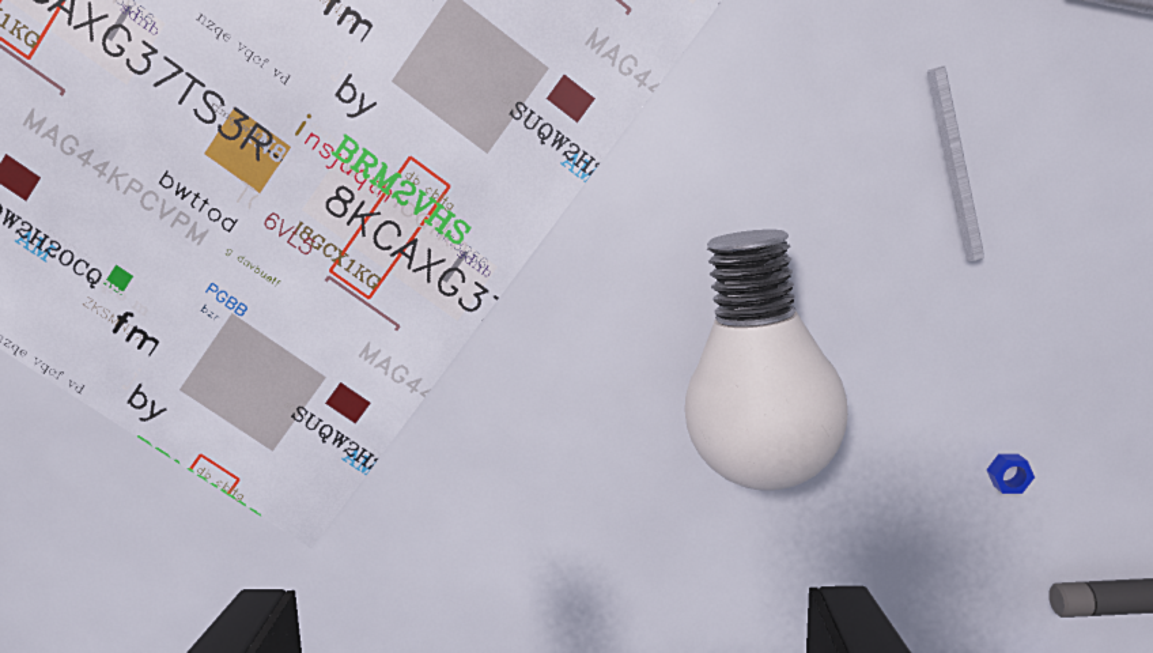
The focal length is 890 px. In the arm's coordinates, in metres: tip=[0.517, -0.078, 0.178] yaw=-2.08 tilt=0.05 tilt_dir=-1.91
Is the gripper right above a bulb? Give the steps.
Bulb: at (762, 373)
Spot straight below the gripper: (551, 371)
Gap right in the picture ≈ 0.063 m
Gap up in the picture ≈ 0.011 m
Picture right, in the arm's axes = (cos(yaw), sin(yaw)) = (cos(-2.08), sin(-2.08)) = (-0.487, -0.873)
Picture up, in the arm's axes = (-sin(yaw), cos(yaw)) = (0.873, -0.487)
Move = gap right × picture right + gap up × picture up = 0.063 × (-0.487, -0.873) + 0.011 × (0.873, -0.487) = (-0.021, -0.060) m
Target = tip + move = (0.517, -0.078) + (-0.021, -0.060) = (0.496, -0.138) m
Length of the move = √((-0.021)² + (-0.060)²) = 0.064 m
Lined up (within 0.02 m)? 0.064 ≥ 0.02, so no
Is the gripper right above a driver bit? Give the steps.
Driver bit: at (955, 163)
Spot straight below the gripper: (551, 371)
Gap right in the picture ≈ 0.135 m
Gap up in the picture ≈ 0.070 m
Picture right, in the arm's axes = (cos(yaw), sin(yaw)) = (cos(-2.08), sin(-2.08)) = (-0.487, -0.873)
Picture up, in the arm's axes = (-sin(yaw), cos(yaw)) = (0.873, -0.487)
Move = gap right × picture right + gap up × picture up = 0.135 × (-0.487, -0.873) + 0.070 × (0.873, -0.487) = (-0.005, -0.152) m
Target = tip + move = (0.517, -0.078) + (-0.005, -0.152) = (0.512, -0.230) m
Length of the move = √((-0.005)² + (-0.152)²) = 0.152 m
Lined up (within 0.02 m)? 0.152 ≥ 0.02, so no
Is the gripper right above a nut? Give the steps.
Nut: at (1017, 480)
Spot straight below the gripper: (551, 371)
Gap right in the picture ≈ 0.168 m
Gap up in the picture ≈ -0.045 m
Picture right, in the arm's axes = (cos(yaw), sin(yaw)) = (cos(-2.08), sin(-2.08)) = (-0.487, -0.873)
Picture up, in the arm's axes = (-sin(yaw), cos(yaw)) = (0.873, -0.487)
Move = gap right × picture right + gap up × picture up = 0.168 × (-0.487, -0.873) + (-0.045) × (0.873, -0.487) = (-0.121, -0.125) m
Target = tip + move = (0.517, -0.078) + (-0.121, -0.125) = (0.396, -0.203) m
Length of the move = √((-0.121)² + (-0.125)²) = 0.174 m
Lined up (within 0.02 m)? 0.174 ≥ 0.02, so no
